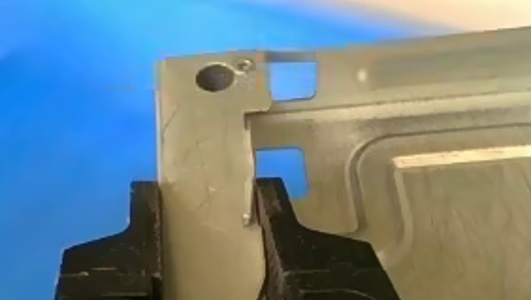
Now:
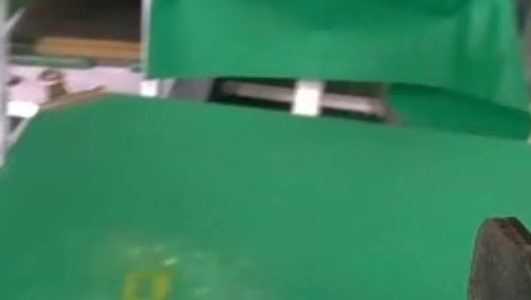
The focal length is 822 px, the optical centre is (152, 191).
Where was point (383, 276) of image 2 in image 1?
out of view
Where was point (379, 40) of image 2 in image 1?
out of view
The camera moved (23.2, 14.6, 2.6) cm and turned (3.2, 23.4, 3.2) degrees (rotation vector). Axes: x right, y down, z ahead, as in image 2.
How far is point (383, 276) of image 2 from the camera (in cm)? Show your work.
Match in image 1: out of view, so can't triangulate
Estimated depth ≈ 60.5 cm
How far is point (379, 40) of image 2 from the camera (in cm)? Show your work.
Match in image 1: out of view, so can't triangulate
Estimated depth ≈ 132.8 cm
